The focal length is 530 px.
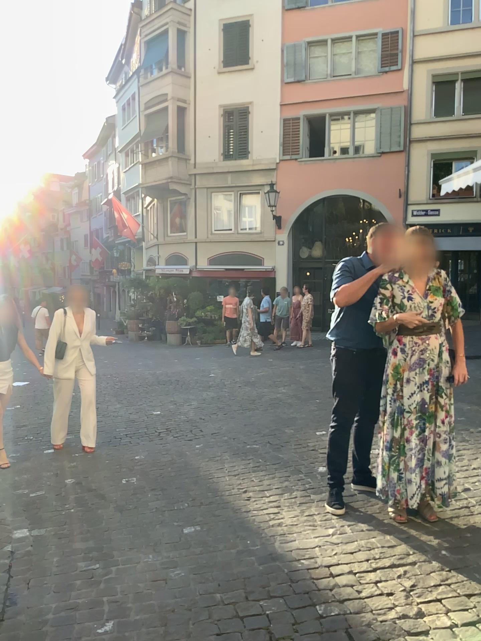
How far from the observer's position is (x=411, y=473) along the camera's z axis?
3.21 metres

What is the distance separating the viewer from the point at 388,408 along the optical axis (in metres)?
3.24

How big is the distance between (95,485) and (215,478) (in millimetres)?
910

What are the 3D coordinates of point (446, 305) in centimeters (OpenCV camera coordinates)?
(125, -5, 321)

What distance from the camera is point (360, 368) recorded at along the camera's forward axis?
3.47 meters

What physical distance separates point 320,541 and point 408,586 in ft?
1.95

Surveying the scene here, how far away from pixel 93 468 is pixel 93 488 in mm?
519

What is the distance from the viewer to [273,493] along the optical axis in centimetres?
373

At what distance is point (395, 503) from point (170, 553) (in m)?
1.37

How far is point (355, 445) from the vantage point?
3.69m

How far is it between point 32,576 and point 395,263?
2.66 metres

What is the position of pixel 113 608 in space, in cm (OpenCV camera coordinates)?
(-57, 132, 238)

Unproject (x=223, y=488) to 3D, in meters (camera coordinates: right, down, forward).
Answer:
(-0.12, 1.27, 3.87)

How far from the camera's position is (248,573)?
2658 mm

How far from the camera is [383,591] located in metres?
2.46

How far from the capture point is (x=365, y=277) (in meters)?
3.26

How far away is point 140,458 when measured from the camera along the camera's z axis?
4.69m
